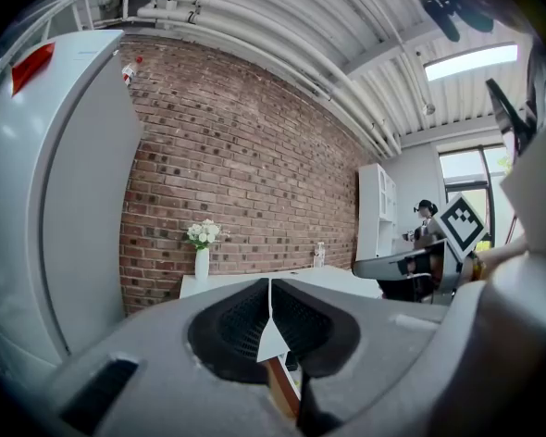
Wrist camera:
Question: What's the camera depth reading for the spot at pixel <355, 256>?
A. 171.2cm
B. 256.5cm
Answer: A

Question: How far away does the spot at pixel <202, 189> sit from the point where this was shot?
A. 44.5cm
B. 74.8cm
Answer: B

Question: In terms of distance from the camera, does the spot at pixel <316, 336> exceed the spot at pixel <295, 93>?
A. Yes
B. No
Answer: B

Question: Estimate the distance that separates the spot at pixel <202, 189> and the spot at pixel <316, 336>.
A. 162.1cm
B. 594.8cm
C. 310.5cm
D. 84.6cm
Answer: D

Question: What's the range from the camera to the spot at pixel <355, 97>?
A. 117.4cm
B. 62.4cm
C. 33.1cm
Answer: A

